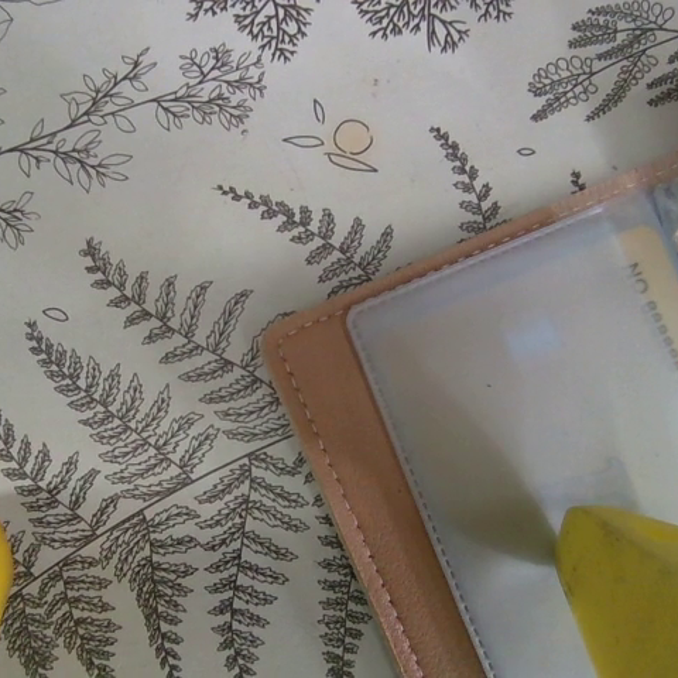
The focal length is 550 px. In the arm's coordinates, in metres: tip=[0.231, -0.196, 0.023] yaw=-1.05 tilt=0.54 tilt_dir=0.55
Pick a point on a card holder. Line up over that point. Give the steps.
Card holder: at (335, 424)
Going straight down, the gripper lands at: (283, 526)
Gap right in the image ~ 0.010 m
Gap up in the image ~ 0.020 m
Image right, in the arm's axes = (cos(yaw), sin(yaw)) = (cos(-1.05), sin(-1.05)) = (0.498, -0.867)
Image up, in the arm's axes = (-sin(yaw), cos(yaw)) = (0.867, 0.498)
Move = gap right * image right + gap up * image up = 0.010 * (0.498, -0.867) + 0.020 * (0.867, 0.498) = (0.022, 0.001) m
Target = tip + move = (0.231, -0.196) + (0.022, 0.001) = (0.253, -0.195) m
Distance to move = sqrt(0.022**2 + 0.001**2) = 0.022 m
Lined up before moving (within 0.02 m)? 0.022 >= 0.02, so no
